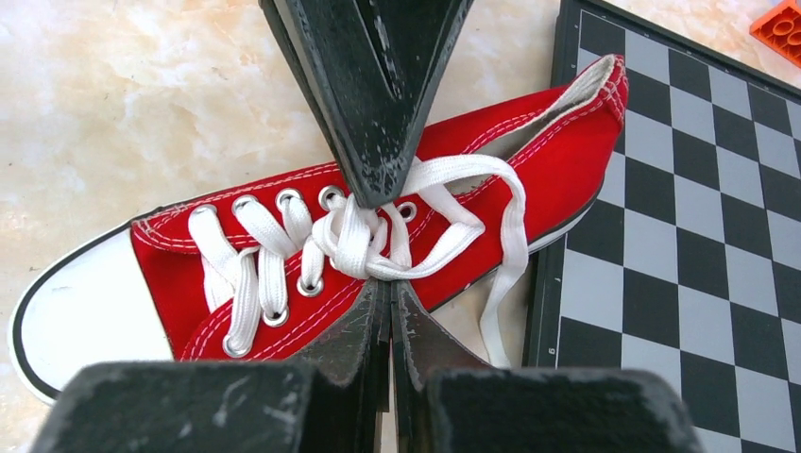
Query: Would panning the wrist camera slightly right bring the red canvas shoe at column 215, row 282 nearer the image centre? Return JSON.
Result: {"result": "no"}
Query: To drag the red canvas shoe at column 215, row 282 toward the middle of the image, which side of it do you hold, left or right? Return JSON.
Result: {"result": "right"}
